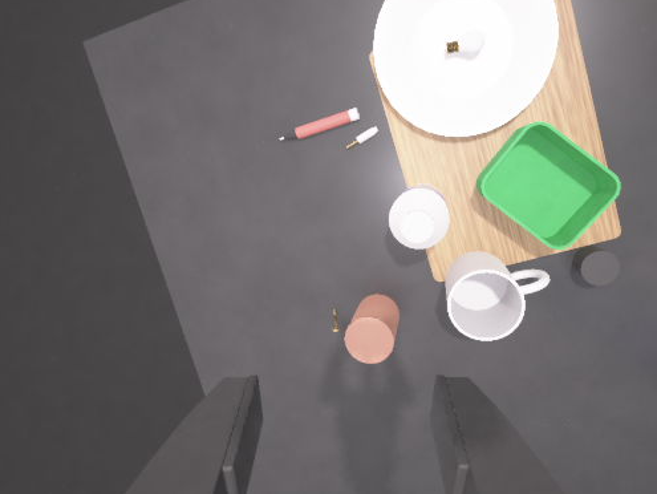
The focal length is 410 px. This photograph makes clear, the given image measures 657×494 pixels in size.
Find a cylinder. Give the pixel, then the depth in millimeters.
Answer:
[373, 329], 484 millimeters

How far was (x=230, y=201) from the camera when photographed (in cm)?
59.0

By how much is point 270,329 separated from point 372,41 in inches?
16.22

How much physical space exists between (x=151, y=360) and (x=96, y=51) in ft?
4.731

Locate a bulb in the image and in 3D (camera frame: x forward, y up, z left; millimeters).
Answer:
(467,43), at (449, 226, -155)

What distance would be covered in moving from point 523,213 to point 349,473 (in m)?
0.461

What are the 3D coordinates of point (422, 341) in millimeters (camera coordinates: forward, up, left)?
(563, -131, -131)

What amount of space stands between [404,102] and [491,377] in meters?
0.379

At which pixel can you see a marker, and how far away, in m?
(323, 124), 0.522 m

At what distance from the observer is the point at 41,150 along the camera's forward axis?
5.528 feet

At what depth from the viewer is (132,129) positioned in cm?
60.4

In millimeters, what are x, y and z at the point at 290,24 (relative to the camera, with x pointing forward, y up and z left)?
(522, 277, 47)

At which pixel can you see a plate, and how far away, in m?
(445, 15), 0.471 m

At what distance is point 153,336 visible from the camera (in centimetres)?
174.0

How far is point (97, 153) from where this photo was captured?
162.8 cm

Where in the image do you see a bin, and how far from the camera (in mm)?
(548,185), 479 mm

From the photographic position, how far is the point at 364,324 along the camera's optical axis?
1.593ft

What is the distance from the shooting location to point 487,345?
541 mm

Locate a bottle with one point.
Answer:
[420, 219]

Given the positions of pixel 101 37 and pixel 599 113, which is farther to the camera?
pixel 101 37

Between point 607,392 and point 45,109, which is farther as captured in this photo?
point 45,109

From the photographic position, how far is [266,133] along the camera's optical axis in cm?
55.7

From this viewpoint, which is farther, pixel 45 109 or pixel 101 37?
pixel 45 109
